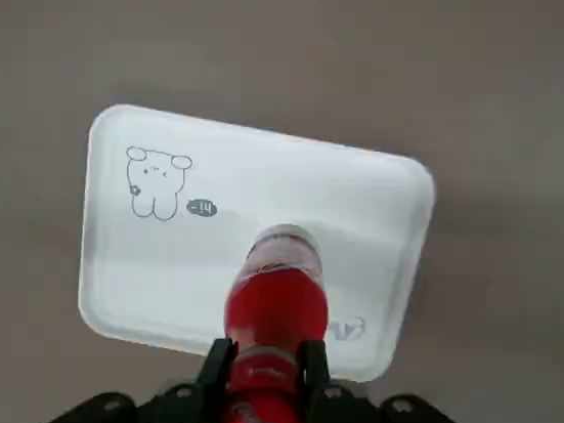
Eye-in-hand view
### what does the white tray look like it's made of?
It looks like smooth plastic.

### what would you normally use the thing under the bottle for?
It's a tray, normally used for carrying or serving things like food and drinks.

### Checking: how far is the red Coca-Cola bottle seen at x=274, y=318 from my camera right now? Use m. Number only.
0.17

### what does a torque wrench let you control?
It lets you control how tightly a bolt or nut is turned by setting the torque applied.

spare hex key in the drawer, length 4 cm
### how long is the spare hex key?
The spare hex key is 4 cm long.

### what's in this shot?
A black gripper is holding a red bottle over a white tray with a small cartoon drawing on it, set on a plain brownish-grey surface.

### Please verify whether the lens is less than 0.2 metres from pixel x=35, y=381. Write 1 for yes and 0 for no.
0

